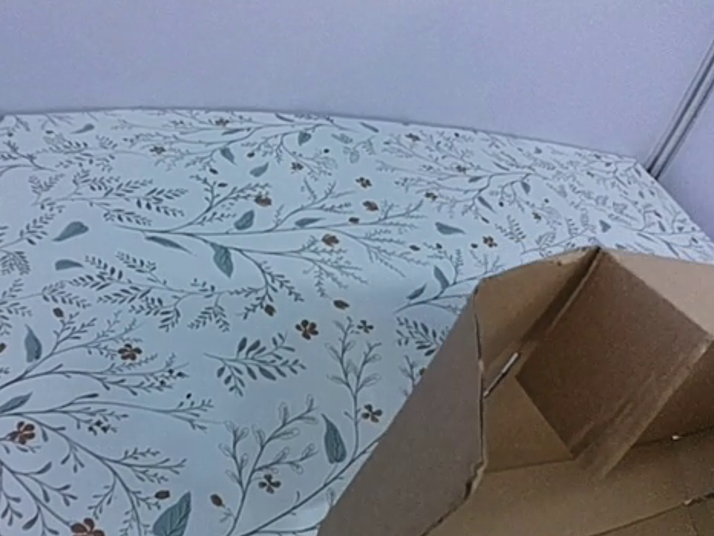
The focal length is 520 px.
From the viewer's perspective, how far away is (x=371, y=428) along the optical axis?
0.332 metres

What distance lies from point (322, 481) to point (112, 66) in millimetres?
469

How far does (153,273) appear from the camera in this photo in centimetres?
37.5

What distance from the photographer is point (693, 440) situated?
37.1cm

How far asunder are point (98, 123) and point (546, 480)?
1.755 ft

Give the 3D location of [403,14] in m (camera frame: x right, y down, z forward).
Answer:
(0.058, -0.295, 0.561)

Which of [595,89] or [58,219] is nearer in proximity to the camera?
[58,219]

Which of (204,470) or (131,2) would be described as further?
(131,2)

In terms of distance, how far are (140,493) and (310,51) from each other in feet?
1.605

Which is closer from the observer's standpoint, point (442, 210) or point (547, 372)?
point (547, 372)

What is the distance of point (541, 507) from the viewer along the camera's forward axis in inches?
11.89

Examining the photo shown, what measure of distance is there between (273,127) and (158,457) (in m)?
0.403

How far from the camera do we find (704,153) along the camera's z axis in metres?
0.789

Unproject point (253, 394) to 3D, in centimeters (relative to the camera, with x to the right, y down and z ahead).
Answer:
(-6.6, 8.2, 32.6)

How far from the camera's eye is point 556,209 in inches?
24.40

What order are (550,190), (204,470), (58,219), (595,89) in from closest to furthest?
(204,470)
(58,219)
(550,190)
(595,89)

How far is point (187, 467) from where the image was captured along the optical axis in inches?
10.90

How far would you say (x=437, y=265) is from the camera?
0.471 m

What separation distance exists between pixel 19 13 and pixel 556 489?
0.634 m

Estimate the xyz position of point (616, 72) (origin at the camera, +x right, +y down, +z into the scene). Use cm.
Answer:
(40.7, -30.4, 71.2)

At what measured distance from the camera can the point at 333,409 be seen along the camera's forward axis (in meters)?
0.335

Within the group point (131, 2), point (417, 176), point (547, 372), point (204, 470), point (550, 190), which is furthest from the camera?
point (550, 190)

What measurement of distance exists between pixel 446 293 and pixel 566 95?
0.456 meters
